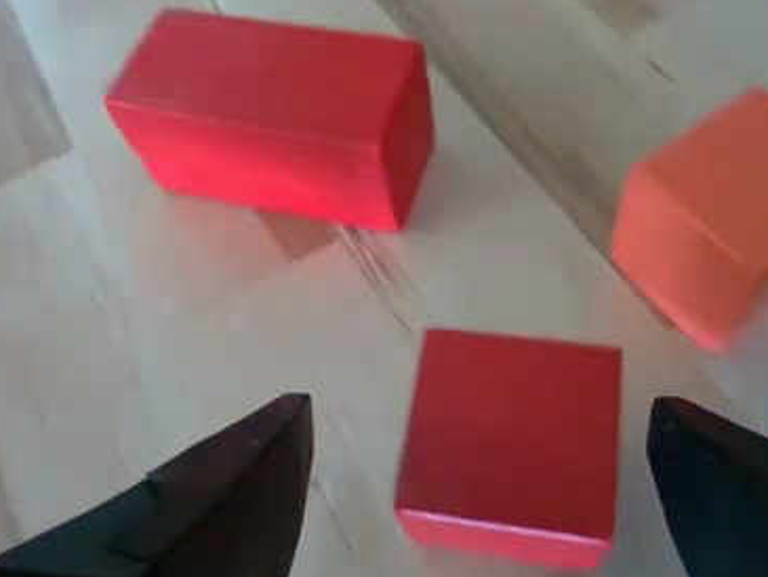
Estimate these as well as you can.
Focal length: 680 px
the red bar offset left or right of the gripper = left 4.0cm
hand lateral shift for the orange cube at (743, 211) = right 4.0cm
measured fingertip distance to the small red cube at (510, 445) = 1.3cm
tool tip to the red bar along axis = 3.9cm
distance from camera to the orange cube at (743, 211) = 11.0cm
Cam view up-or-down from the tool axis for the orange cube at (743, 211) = up
